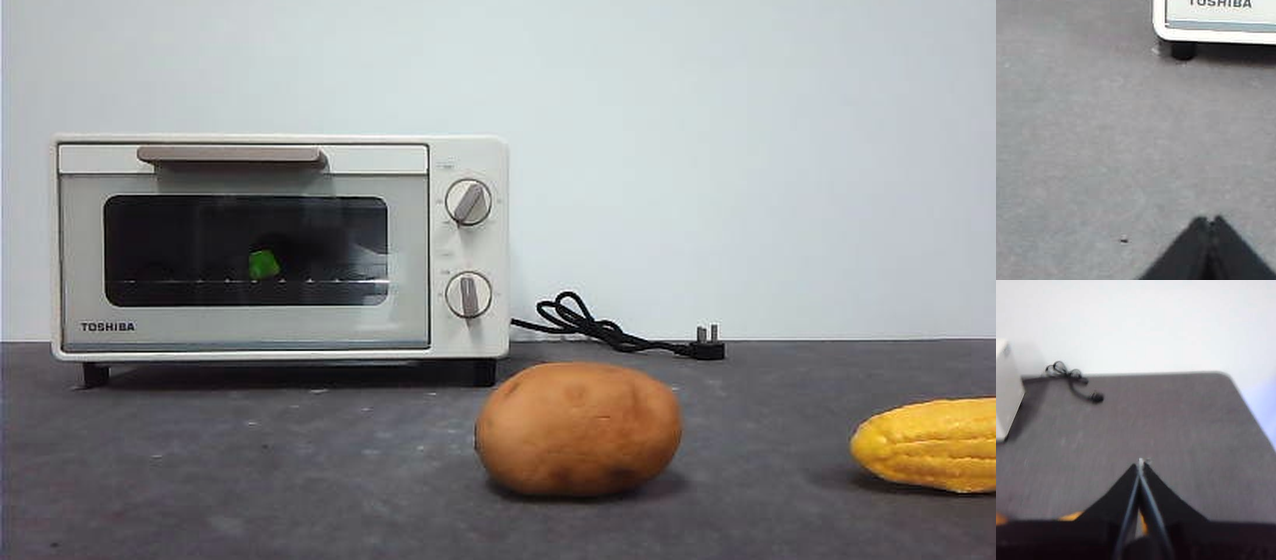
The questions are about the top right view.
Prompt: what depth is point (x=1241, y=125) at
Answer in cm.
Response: Approximately 37.4 cm.

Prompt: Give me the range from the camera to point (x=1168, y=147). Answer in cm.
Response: 35.7 cm, roughly.

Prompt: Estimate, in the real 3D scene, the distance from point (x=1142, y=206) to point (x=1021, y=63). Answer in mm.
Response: Straight line: 173 mm.

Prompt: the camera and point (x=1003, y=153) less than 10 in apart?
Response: no

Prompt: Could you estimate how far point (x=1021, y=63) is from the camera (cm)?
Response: It's 44.2 cm away.

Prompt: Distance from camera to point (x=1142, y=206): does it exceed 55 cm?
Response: no

